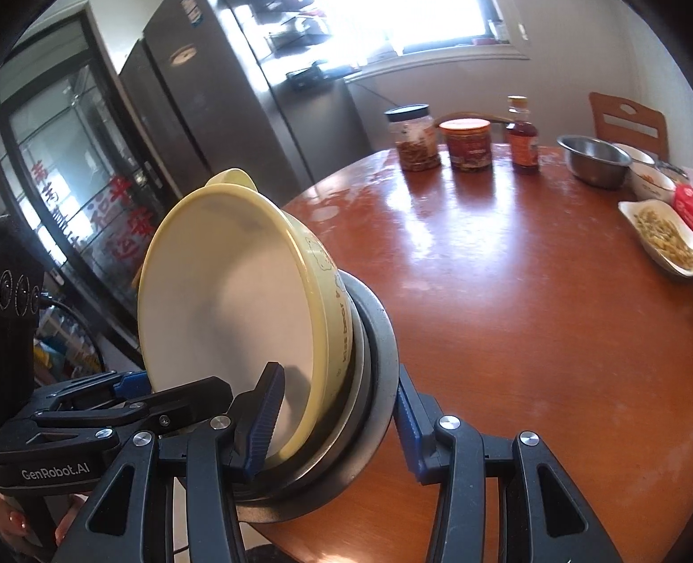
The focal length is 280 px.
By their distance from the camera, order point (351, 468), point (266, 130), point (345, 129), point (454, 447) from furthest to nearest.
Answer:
point (345, 129)
point (266, 130)
point (351, 468)
point (454, 447)

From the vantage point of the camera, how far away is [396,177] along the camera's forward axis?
0.55 m

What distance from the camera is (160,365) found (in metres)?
0.12

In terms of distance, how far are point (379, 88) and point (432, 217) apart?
1143 millimetres

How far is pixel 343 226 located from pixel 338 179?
0.25 meters

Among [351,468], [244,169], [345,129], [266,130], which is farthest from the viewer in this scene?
[345,129]

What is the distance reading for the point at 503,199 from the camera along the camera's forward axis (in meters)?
0.37

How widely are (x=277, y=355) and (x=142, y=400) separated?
69mm

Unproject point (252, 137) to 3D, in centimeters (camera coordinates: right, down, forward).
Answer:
(-33.8, -53.5, 87.3)

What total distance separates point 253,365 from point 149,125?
1729 mm

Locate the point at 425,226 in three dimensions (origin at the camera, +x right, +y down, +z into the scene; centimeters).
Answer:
(11.4, -8.1, 38.3)

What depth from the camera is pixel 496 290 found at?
25.8 cm

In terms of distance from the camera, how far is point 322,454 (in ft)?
0.27

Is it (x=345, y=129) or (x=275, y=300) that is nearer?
(x=275, y=300)

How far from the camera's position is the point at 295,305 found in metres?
0.12

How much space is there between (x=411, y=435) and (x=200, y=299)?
12.1cm

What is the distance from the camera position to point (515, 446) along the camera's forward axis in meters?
0.06

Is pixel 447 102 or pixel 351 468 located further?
pixel 447 102

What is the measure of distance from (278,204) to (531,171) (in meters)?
0.93

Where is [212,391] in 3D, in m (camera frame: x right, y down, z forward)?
(-0.065, 0.053, 0.114)

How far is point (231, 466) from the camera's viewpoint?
58mm

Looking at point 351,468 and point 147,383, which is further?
point 147,383

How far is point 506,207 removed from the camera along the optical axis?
1.171 ft
